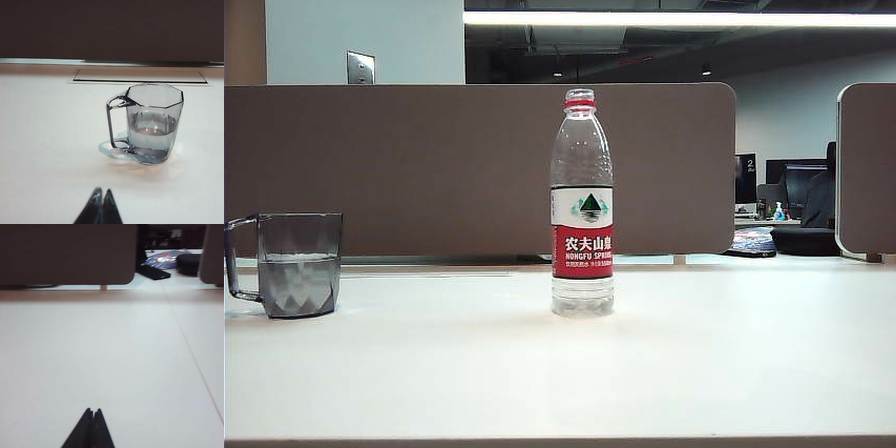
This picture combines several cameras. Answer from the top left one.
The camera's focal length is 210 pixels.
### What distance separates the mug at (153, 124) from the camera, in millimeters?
273mm

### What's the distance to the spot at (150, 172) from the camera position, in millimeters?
305mm

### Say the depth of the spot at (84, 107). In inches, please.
18.6in

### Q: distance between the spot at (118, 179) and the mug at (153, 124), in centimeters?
9.4cm

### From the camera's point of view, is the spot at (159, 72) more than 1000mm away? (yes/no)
no

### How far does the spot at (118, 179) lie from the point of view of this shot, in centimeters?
29.6cm

